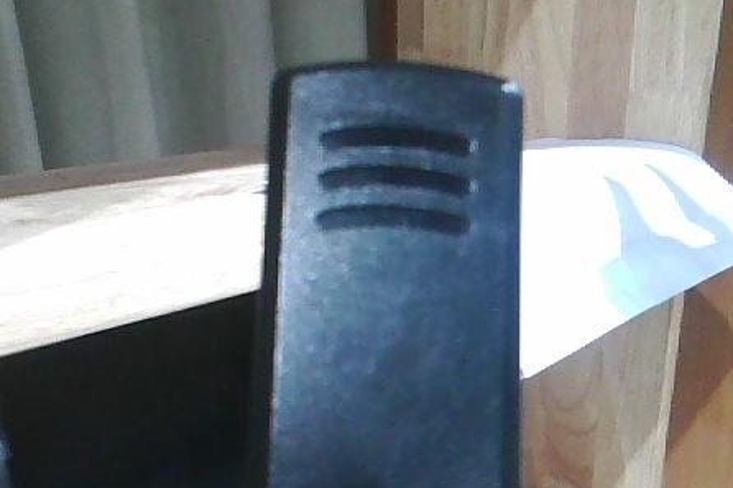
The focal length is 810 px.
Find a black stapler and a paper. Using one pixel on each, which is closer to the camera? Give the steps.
Black stapler: pixel (387, 359), depth ≈ 9.1 cm
Paper: pixel (608, 242), depth ≈ 46.4 cm
Compare the depths: 9.1 < 46.4
Answer: black stapler
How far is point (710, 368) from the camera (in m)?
0.700
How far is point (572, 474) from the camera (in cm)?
76.8
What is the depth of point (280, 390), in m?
0.090
